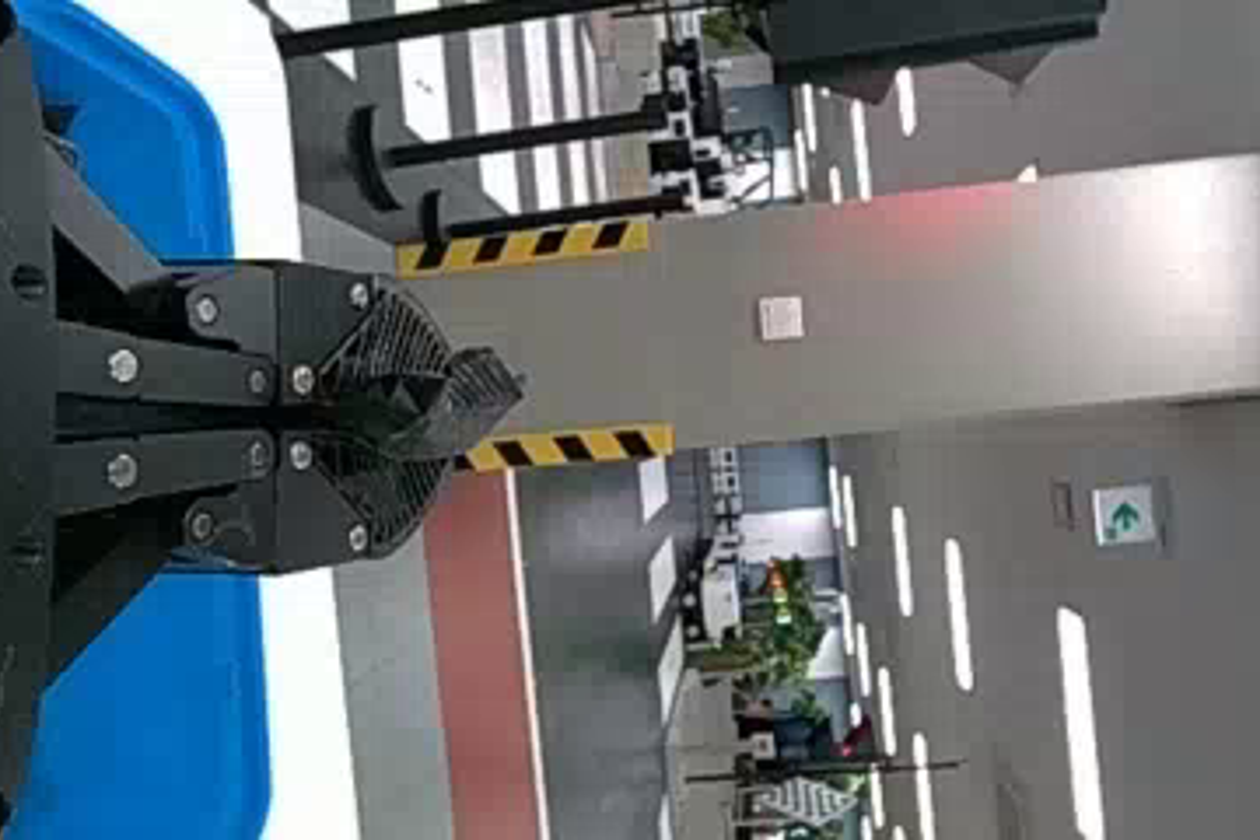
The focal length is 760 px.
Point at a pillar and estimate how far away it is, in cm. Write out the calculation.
Position in the image: (999, 299)
Edges: (855, 203), (876, 429)
Apparent span = √((876 − 855)² + (429 − 203)²) = 227 px
Physical span ≈ 67.7 cm
Distance from the camera = focal length × physical span ÷ apparent span = 760 × 67.7 ÷ 227 = 226.7 cm
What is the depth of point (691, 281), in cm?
228.7
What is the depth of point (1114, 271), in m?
2.181
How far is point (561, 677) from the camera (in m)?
3.825
